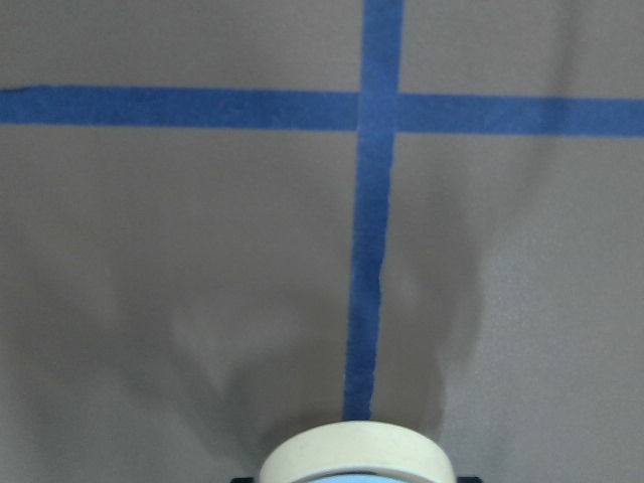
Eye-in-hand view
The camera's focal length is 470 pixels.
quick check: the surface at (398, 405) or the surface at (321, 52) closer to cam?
The surface at (321, 52)
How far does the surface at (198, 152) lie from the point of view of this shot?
12.7 cm
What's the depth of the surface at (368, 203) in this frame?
13.3 cm
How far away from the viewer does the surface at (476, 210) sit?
13.4 cm
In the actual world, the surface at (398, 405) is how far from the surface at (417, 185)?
7.7 cm
